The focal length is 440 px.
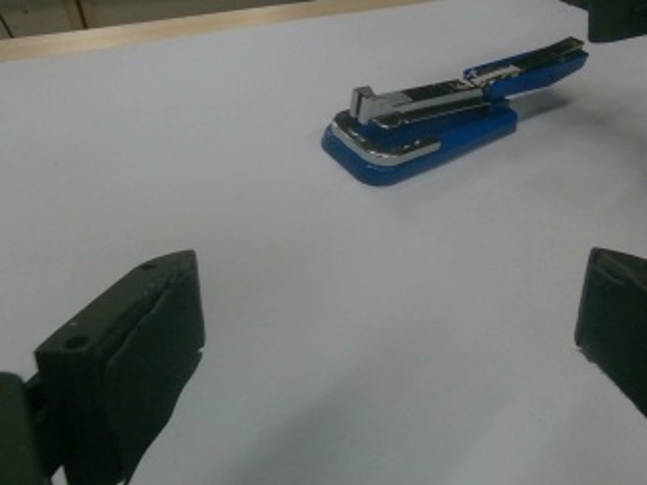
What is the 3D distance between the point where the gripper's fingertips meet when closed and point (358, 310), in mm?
69

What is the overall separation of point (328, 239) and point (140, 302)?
0.137m

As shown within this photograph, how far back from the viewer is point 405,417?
14.8 centimetres

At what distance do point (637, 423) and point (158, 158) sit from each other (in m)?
0.246

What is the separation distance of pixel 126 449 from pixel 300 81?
11.45 inches

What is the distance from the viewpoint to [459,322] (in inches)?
6.97

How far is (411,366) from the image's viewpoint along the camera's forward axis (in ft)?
0.529

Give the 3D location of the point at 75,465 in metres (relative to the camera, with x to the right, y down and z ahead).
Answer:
(-0.035, 0.032, 0.063)

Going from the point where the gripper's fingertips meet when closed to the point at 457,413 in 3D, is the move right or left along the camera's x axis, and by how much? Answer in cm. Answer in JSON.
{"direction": "right", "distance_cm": 3.1}

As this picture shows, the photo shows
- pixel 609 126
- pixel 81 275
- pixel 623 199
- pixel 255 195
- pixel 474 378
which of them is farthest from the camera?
pixel 609 126

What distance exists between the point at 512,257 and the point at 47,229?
21.3 centimetres

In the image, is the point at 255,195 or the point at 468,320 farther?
the point at 255,195

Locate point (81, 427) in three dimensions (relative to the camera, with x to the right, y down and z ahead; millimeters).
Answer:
(-33, 26, 62)

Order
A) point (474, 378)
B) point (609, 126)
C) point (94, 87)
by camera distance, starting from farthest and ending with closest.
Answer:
point (609, 126) > point (94, 87) > point (474, 378)

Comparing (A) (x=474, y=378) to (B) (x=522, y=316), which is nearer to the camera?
(A) (x=474, y=378)

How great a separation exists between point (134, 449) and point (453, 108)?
246 millimetres

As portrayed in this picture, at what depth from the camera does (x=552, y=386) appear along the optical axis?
0.159 m

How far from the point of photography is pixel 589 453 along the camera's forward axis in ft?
0.468

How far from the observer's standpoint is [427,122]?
25.1 cm

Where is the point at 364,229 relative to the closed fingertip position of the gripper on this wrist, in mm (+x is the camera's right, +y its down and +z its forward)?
(5, -13, 100)

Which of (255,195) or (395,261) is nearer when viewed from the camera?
(395,261)

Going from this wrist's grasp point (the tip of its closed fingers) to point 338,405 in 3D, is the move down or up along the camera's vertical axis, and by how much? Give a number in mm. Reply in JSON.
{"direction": "down", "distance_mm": 49}

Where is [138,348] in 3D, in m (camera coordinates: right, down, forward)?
(-0.029, 0.017, 0.070)

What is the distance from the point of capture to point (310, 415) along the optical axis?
0.146 metres

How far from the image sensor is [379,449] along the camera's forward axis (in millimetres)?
140

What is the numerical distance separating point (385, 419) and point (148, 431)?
0.093 m

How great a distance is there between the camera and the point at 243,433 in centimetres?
14.1
